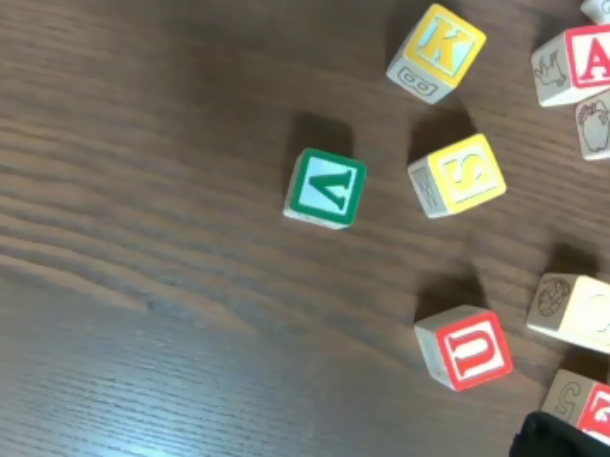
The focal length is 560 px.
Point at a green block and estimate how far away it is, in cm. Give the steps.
Pixel: (326, 189)
Edges: (315, 225), (334, 154)
Apparent span = sqrt((334 - 315)^2 + (225 - 154)^2) = 73 px
Physical span: about 3.4 cm
Distance from the camera = focal length * physical span / apparent span = 560 * 3.4 / 73 = 26.1 cm
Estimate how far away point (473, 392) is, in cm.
28.7
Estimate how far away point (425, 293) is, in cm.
28.8
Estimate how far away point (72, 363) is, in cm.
28.3
